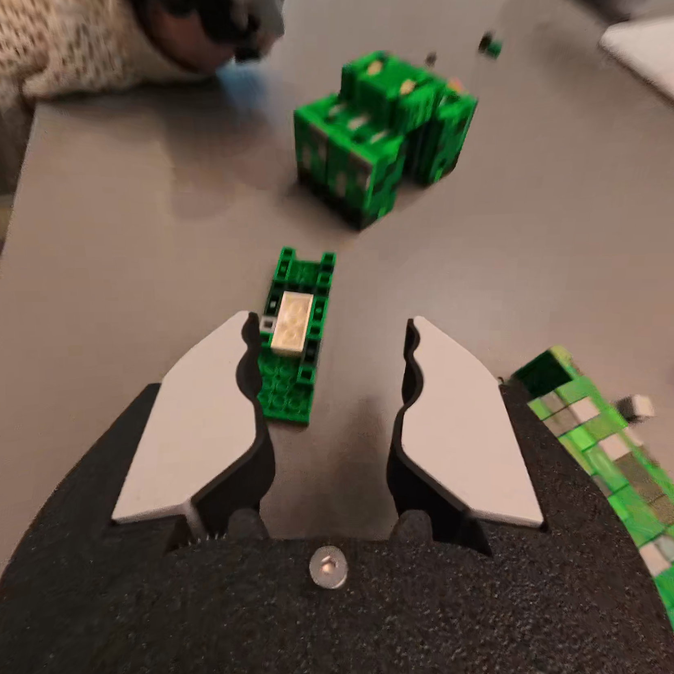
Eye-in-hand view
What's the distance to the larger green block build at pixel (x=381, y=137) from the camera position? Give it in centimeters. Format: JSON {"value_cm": 18.8}
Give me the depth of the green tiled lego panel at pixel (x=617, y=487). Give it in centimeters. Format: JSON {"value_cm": 12.2}
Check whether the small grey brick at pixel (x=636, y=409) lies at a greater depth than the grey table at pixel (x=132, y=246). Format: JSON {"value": false}
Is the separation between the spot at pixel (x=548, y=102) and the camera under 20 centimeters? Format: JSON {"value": false}
